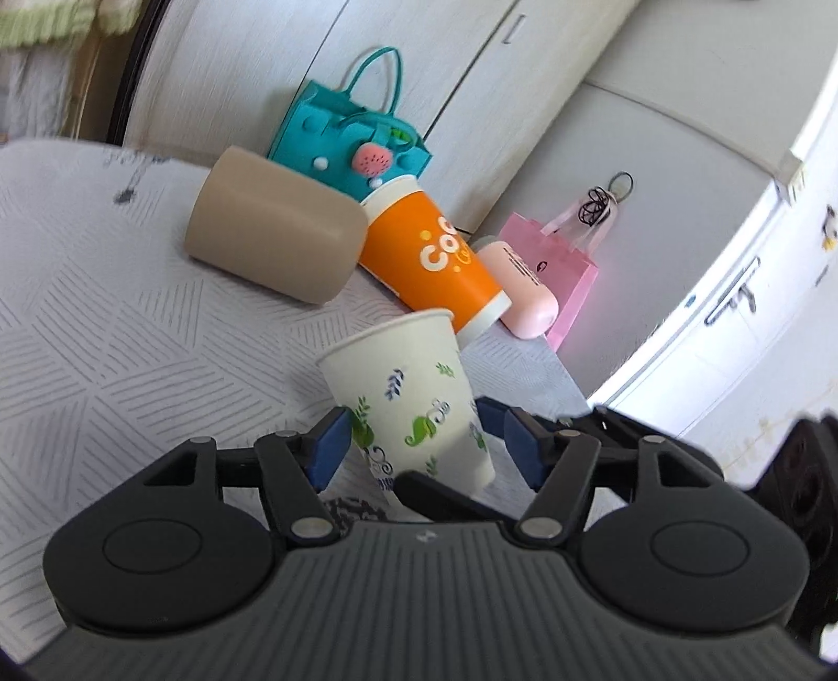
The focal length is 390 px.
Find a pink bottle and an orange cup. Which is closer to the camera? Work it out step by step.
Pink bottle: pixel (533, 310), depth ≈ 38.0 cm
Orange cup: pixel (414, 251), depth ≈ 29.1 cm
Comparison: 29.1 < 38.0
Closer: orange cup
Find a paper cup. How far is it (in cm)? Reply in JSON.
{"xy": [399, 376], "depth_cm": 14.9}
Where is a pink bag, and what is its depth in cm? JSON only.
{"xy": [563, 263], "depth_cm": 88.0}
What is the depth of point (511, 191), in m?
1.171
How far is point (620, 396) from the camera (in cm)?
88.6
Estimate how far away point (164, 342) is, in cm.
16.8
